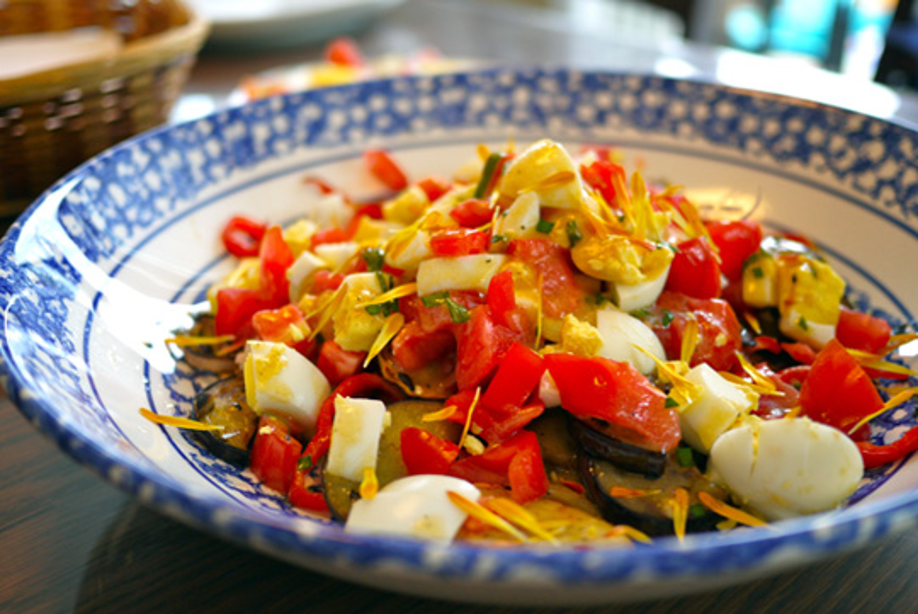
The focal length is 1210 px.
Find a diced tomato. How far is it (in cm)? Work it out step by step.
Position in the image: (616, 398)
Edges: (544, 358), (679, 437)
Span in the image = sqrt((679 - 544)^2 + (437 - 358)^2) = 156 px
Actual span: about 4.2 cm
Depth = focal length * actual span / span in the image = 1210 * 4.2 / 156 = 32.6 cm
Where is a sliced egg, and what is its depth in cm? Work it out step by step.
Position in the image: (786, 466)
Edges: (709, 460), (862, 471)
Span in the image = sqrt((862 - 709)^2 + (471 - 460)^2) = 153 px
Actual span: about 3.9 cm
Depth = focal length * actual span / span in the image = 1210 * 3.9 / 153 = 30.8 cm
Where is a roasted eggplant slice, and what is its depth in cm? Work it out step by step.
Position in the image: (648, 495)
Edges: (583, 482), (719, 516)
Span in the image = sqrt((719 - 583)^2 + (516 - 482)^2) = 140 px
Actual span: about 3.7 cm
Depth = focal length * actual span / span in the image = 1210 * 3.7 / 140 = 32.0 cm
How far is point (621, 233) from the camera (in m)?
0.363
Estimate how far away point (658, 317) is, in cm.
36.6
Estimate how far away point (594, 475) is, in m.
0.320
